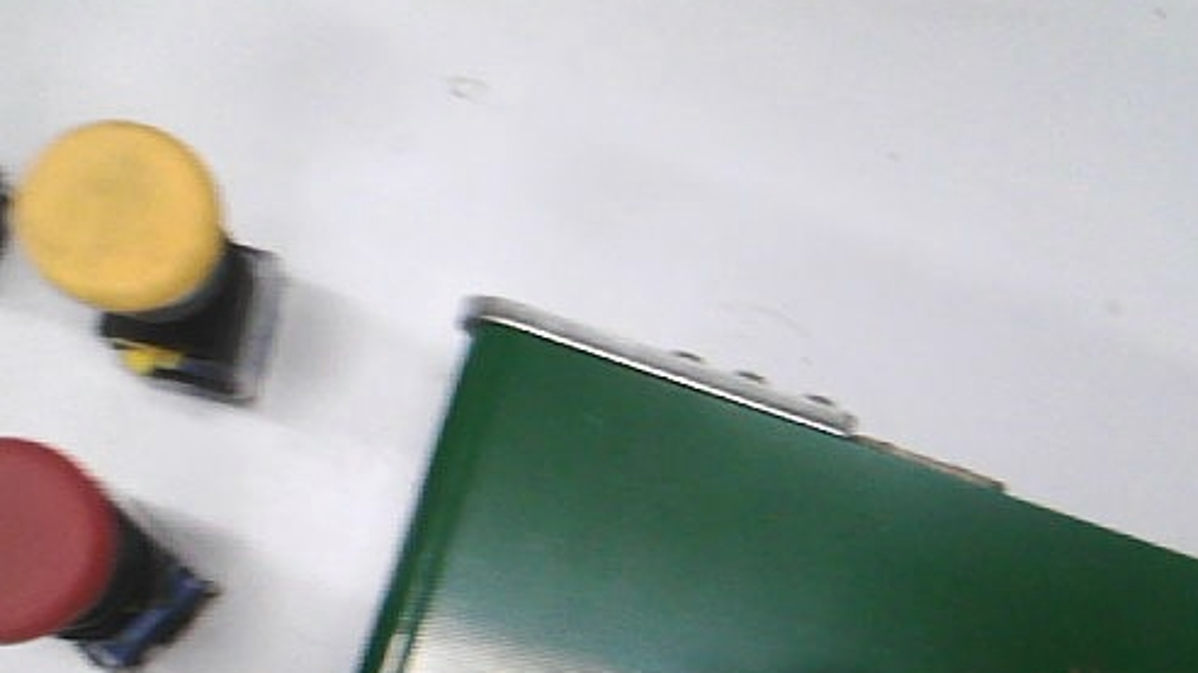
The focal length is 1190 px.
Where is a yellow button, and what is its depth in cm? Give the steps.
Pixel: (117, 217)
Edges: (50, 146), (194, 290)
Apparent span = sqrt((194 - 50)**2 + (290 - 146)**2) = 204 px
True span ~ 3.8 cm
Distance = focal length * true span / apparent span = 1190 * 3.8 / 204 = 22.2 cm
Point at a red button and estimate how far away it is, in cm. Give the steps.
Pixel: (8, 533)
Edges: (8, 438), (8, 642)
Apparent span = 642 - 438 = 204 px
True span ~ 3.7 cm
Distance = focal length * true span / apparent span = 1190 * 3.7 / 204 = 21.6 cm
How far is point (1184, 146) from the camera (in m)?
0.333
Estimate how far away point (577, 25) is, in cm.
32.4
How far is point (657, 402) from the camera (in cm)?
23.5
